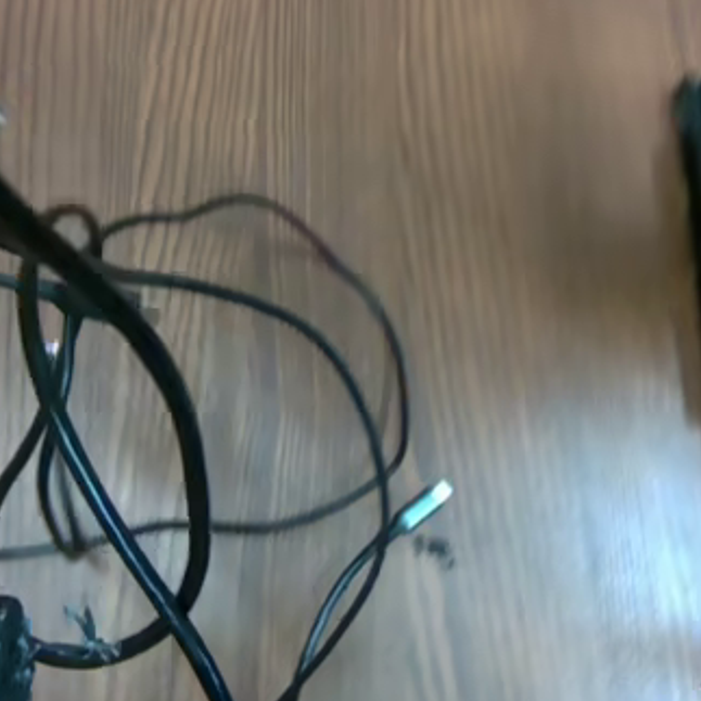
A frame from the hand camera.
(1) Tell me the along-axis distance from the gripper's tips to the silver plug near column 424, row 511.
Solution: ~26.3 cm.
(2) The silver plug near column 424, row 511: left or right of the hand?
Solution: Right.
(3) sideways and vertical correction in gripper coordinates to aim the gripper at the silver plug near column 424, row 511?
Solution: 2.4 cm to the right, 17.1 cm down.
